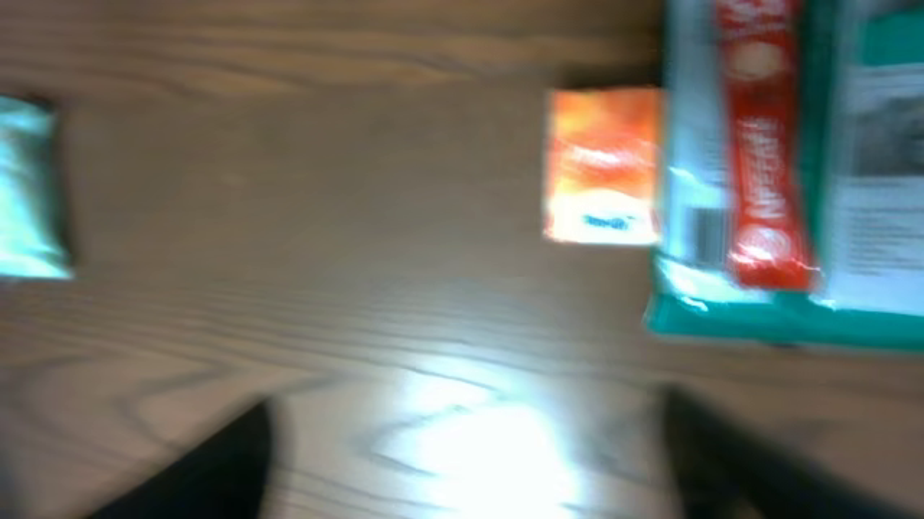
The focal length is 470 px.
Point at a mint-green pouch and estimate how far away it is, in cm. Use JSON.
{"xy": [33, 254], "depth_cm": 31.9}
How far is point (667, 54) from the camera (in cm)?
23.1
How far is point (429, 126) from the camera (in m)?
0.269
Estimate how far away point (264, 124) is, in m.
0.294
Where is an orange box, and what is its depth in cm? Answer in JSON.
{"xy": [604, 124], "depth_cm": 21.9}
